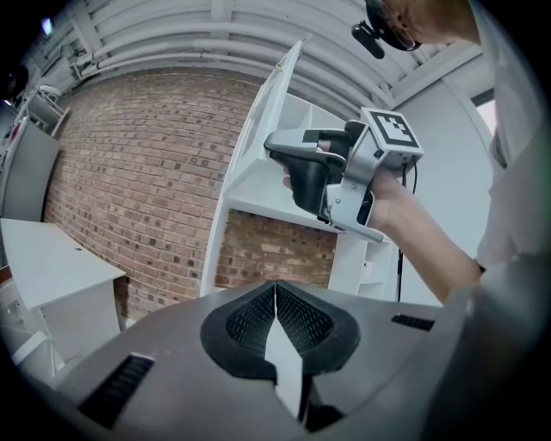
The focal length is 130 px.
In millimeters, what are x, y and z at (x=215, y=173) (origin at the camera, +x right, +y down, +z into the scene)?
(-353, -269, 715)

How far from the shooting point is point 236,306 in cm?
6.6

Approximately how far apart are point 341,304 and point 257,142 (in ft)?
0.693

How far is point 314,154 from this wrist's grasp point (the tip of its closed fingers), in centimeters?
13.6

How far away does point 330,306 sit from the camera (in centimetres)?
6.4

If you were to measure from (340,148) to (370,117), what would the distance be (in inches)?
2.04

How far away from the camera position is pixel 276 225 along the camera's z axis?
0.791 m

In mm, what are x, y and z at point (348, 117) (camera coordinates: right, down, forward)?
(825, -1138, 1129)

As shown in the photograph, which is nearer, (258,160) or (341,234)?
(258,160)

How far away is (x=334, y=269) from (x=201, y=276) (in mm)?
810

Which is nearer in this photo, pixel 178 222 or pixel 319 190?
pixel 319 190

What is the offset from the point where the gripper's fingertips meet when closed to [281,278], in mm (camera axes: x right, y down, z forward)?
(31, 327, 666)

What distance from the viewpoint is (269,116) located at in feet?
0.559

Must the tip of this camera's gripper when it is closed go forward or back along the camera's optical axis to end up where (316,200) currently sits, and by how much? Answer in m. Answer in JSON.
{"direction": "forward", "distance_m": 0.065}

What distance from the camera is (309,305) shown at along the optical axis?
0.069m

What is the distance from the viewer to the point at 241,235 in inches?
28.71

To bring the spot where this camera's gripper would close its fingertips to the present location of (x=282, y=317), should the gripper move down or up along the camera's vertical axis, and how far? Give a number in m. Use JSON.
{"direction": "down", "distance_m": 0.030}

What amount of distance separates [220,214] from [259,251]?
1.259 feet

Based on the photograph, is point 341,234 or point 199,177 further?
point 341,234

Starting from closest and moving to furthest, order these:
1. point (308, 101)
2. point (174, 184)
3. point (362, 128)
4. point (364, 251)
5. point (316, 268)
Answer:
point (362, 128) < point (364, 251) < point (174, 184) < point (316, 268) < point (308, 101)

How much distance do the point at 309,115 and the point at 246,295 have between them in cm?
76.0

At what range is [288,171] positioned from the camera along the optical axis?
0.185 metres

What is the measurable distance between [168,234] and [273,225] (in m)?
0.621

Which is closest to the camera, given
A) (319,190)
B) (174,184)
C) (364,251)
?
(319,190)

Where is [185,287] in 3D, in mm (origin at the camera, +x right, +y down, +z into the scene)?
(-520, 401, 618)

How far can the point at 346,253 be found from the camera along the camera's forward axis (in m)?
0.696

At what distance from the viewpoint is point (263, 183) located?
17.94 inches
